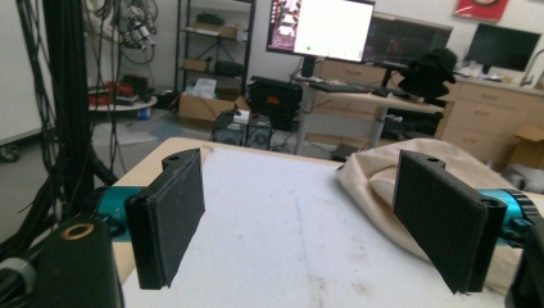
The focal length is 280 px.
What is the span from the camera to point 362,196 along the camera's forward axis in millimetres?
339

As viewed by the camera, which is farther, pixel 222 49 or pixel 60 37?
pixel 222 49

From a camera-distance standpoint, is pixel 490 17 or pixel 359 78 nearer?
pixel 359 78

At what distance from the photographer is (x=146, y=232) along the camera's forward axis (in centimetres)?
6.8

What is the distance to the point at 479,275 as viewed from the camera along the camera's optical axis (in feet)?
0.23

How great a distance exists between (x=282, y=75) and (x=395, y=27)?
1.41 meters

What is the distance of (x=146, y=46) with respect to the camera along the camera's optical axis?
255.4 cm

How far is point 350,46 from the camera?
171.1cm

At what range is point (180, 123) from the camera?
8.490 ft

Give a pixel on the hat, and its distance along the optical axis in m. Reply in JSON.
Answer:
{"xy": [377, 173], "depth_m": 0.374}

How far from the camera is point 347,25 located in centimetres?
165.0

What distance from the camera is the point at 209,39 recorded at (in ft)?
9.92

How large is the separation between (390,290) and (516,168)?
2.61 m

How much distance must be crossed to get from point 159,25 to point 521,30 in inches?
144.41

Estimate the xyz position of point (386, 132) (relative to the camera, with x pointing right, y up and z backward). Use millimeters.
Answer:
(1141, 197, -2728)

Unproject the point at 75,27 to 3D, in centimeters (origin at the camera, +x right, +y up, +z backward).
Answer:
(-65.3, 41.8, -91.8)

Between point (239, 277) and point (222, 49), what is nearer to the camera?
point (239, 277)

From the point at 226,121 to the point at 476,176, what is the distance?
1389 mm
